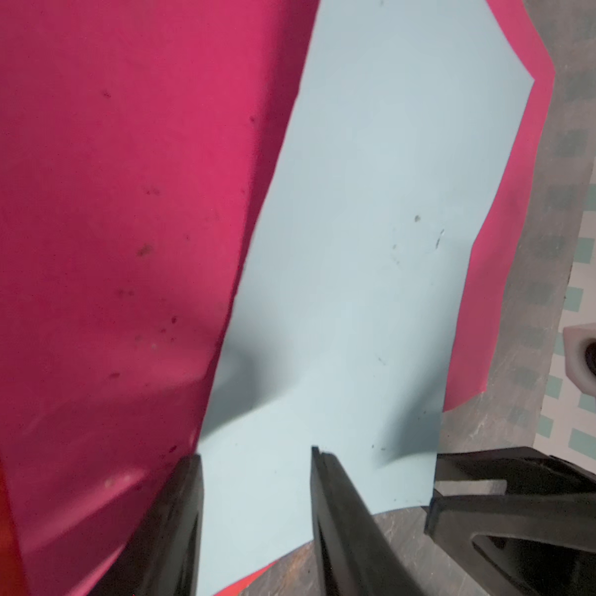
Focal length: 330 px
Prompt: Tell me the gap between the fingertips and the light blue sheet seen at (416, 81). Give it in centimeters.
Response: The fingertips are 13.1 cm from the light blue sheet seen at (416, 81).

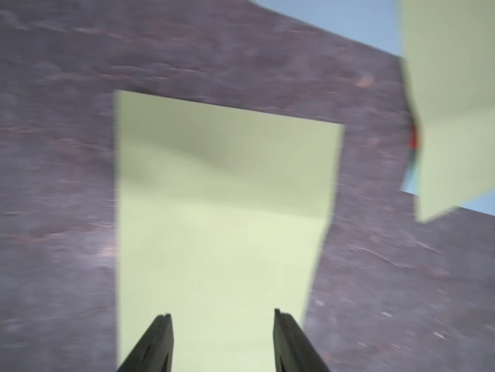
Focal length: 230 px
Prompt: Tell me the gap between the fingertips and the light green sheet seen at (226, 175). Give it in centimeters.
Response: The fingertips are 8.8 cm from the light green sheet seen at (226, 175).

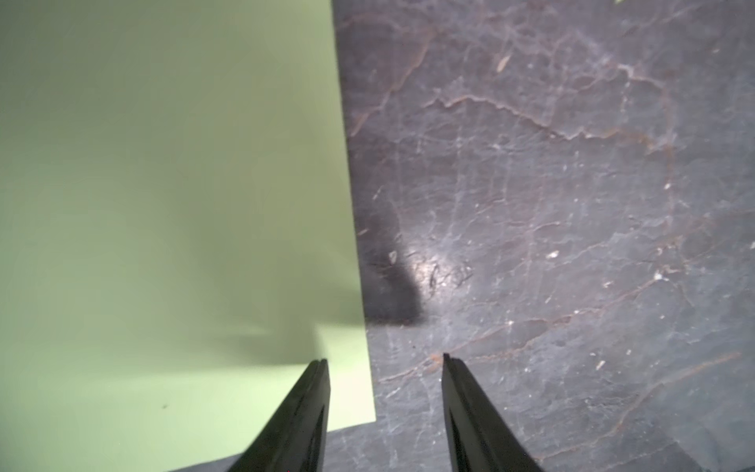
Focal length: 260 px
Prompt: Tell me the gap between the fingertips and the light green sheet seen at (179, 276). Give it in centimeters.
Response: The fingertips are 7.3 cm from the light green sheet seen at (179, 276).

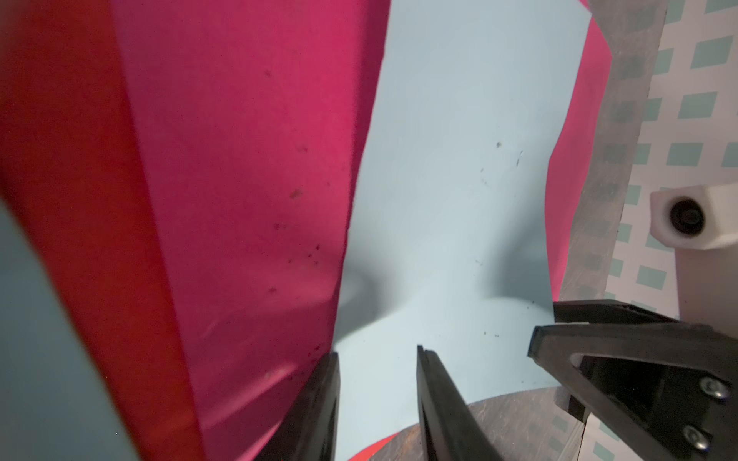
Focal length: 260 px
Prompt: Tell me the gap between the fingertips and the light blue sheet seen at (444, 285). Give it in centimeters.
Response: The fingertips are 4.9 cm from the light blue sheet seen at (444, 285).

